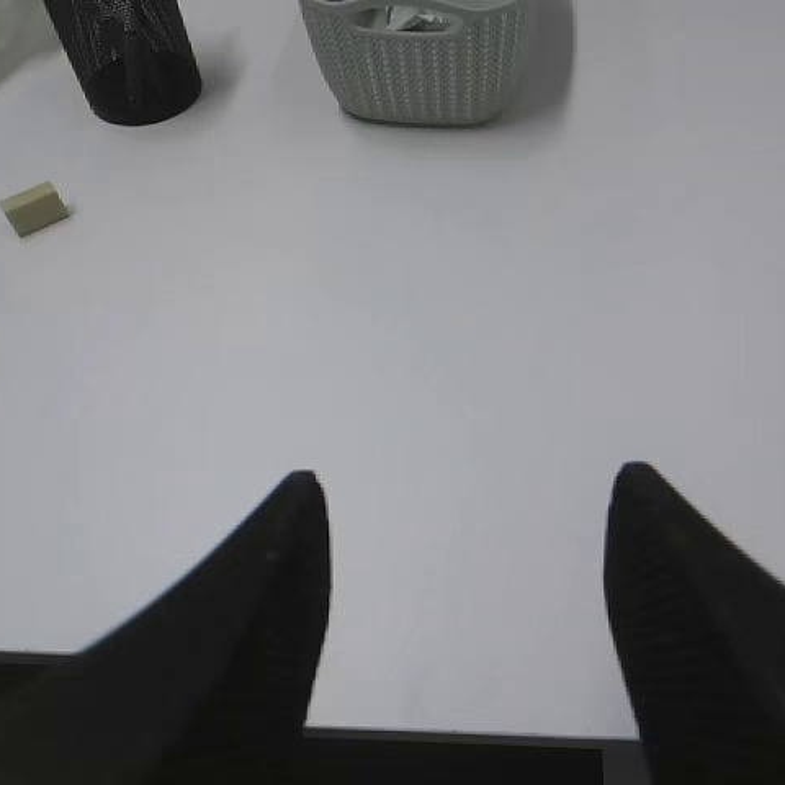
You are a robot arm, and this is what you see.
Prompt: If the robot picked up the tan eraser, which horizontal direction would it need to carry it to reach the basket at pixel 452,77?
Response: Right.

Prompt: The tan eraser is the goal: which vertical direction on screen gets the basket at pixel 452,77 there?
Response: Down.

